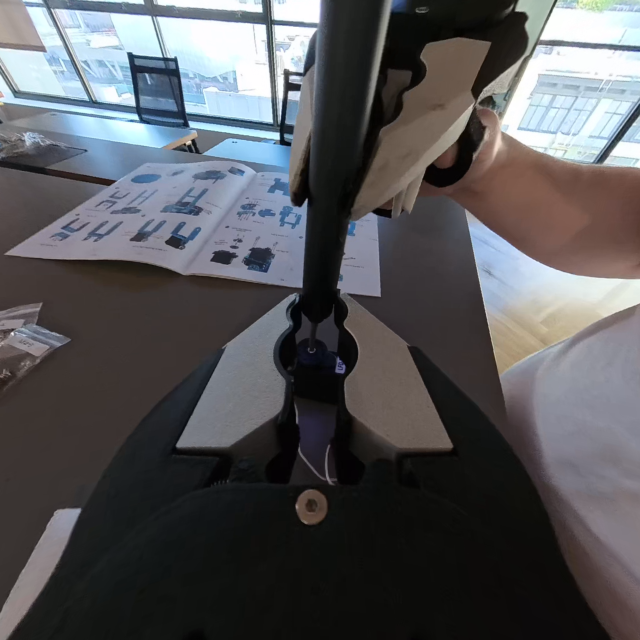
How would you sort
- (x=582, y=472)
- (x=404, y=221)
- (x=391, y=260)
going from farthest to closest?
(x=404, y=221) > (x=391, y=260) > (x=582, y=472)

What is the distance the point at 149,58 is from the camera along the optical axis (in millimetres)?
2037

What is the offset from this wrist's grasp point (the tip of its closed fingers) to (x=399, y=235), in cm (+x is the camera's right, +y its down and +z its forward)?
(10.6, -9.8, 20.5)

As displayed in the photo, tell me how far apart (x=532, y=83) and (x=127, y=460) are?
12.232 ft

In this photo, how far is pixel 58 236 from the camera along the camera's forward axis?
1.060 ft

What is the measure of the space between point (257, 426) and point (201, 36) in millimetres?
4081

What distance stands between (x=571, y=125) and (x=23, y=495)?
13.114 ft

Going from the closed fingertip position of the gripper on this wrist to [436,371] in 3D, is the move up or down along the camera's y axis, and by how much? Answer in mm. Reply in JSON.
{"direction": "down", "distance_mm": 31}

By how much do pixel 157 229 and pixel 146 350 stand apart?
176 mm

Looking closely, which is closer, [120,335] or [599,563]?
[599,563]

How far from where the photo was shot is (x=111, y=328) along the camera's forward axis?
0.23 m

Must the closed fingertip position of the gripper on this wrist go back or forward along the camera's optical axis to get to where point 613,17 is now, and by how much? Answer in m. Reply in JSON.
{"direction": "forward", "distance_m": 1.881}

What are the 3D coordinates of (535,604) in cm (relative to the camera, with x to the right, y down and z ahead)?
(3.1, 4.2, 3.9)

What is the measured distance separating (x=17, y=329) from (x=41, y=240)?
158 millimetres

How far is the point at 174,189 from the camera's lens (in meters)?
0.40

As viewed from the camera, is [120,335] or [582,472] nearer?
[582,472]

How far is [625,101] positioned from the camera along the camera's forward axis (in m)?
2.34

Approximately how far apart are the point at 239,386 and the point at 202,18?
4022 millimetres

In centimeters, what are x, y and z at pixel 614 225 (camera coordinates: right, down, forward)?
(24.3, -7.8, 22.1)

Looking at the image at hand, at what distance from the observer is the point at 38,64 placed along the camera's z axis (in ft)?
10.67

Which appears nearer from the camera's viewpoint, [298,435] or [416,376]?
[416,376]

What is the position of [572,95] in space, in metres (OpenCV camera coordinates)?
(2.256, -2.006, 2.396)

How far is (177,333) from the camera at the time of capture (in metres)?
0.23

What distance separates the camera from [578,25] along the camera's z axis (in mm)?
2100

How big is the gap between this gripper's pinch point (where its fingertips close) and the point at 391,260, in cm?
19.6

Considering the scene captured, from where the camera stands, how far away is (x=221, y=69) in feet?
9.41

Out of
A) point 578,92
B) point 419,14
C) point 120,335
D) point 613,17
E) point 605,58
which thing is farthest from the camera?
point 578,92
